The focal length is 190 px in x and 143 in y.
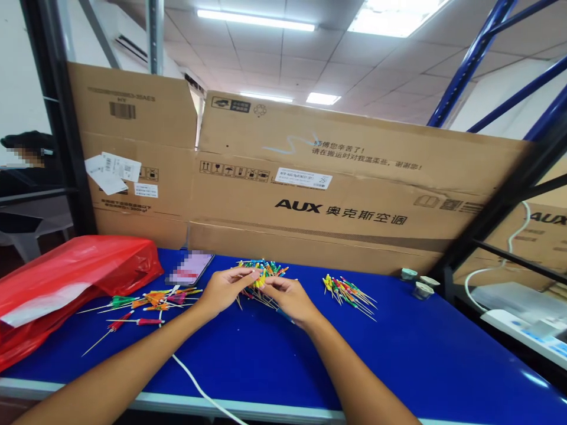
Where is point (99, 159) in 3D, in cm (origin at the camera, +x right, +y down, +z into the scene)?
(-47.6, -18.1, 42.2)

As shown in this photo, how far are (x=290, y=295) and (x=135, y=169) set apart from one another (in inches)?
21.51

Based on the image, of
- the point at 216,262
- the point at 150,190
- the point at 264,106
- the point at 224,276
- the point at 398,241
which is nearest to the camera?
the point at 224,276

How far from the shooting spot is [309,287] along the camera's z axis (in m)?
0.543

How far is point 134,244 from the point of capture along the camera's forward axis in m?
0.471

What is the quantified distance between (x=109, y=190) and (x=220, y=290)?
0.481m

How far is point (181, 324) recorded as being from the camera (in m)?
0.291

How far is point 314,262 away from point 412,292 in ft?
0.975

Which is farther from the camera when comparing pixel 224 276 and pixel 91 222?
pixel 91 222

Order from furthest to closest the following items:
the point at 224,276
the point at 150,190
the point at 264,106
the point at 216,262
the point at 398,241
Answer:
1. the point at 398,241
2. the point at 216,262
3. the point at 150,190
4. the point at 264,106
5. the point at 224,276

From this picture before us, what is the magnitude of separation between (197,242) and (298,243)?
32.3 cm

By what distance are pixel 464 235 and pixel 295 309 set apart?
2.029 ft

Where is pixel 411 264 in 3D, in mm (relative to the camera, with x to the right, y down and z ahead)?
(413, 227, 696)

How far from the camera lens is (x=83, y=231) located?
1.702ft

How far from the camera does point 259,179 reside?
0.494 m

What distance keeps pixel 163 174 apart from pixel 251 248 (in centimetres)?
39.0

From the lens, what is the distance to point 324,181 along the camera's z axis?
0.521 metres

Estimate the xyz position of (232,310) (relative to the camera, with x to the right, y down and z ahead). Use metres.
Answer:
(-0.112, 0.280, 0.404)

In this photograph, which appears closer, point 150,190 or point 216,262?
point 150,190

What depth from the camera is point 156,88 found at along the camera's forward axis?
0.359 meters

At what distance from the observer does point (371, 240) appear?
625 mm

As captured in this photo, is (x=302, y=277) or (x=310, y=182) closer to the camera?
(x=310, y=182)

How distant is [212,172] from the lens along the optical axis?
46.9 cm
